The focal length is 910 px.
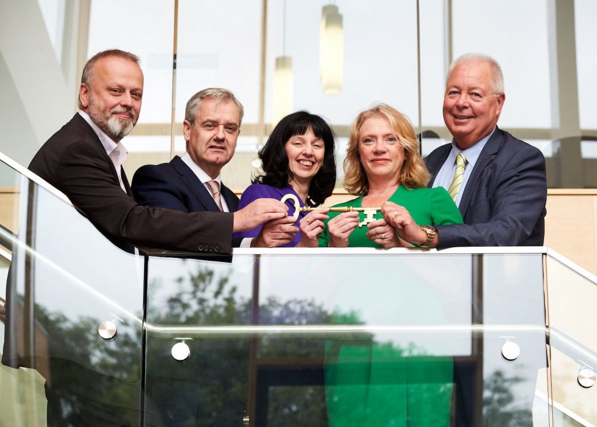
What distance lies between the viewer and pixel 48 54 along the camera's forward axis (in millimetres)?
6910

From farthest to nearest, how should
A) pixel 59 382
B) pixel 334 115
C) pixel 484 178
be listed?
pixel 334 115 > pixel 484 178 > pixel 59 382

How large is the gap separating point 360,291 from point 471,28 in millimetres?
4176

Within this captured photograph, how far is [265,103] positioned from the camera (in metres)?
6.72

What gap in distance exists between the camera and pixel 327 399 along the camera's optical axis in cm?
304

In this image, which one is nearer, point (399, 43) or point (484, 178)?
point (484, 178)

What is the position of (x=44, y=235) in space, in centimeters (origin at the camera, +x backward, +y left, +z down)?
(-305, 86, 8)

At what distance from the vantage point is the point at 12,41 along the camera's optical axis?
22.6ft

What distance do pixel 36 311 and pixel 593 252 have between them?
422 centimetres

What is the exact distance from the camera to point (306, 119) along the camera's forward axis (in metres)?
3.92

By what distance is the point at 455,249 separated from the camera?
3.15m

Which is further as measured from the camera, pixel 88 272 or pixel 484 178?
pixel 484 178

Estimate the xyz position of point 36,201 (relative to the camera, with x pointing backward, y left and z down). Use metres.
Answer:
(-3.05, 0.88, -0.04)

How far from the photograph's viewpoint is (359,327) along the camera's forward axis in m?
3.09

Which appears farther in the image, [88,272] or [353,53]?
[353,53]

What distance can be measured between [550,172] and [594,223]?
544 millimetres

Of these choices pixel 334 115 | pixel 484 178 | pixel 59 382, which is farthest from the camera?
pixel 334 115

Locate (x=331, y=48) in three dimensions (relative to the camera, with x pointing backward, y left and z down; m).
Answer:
(-6.81, -0.25, -1.24)

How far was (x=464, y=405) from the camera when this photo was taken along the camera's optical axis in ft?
9.89

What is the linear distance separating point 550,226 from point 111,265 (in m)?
3.85

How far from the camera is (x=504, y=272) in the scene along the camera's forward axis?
123 inches

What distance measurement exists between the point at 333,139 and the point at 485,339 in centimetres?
126

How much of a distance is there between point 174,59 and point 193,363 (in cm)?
414
